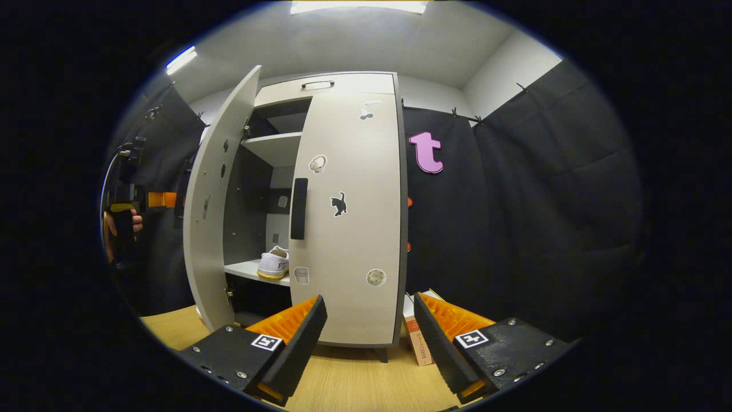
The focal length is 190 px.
viewer distance to pixel column 282, row 223:
71.4 centimetres
distance from pixel column 225, row 230 to pixel column 343, row 155:
44.2 centimetres
pixel column 334, row 179 / pixel column 334, row 84 distance:
41.7 centimetres
depth order pixel column 376, row 344 vs pixel column 225, row 230 - farther:
pixel column 225, row 230
pixel column 334, row 179 distance to camera:
41.8 centimetres
distant one of pixel column 334, row 84, pixel column 398, row 234:
pixel column 334, row 84
3D distance between pixel column 398, row 234 and pixel column 376, row 344:
34.4 centimetres
pixel column 343, row 155 distance to camera:
42.8 centimetres
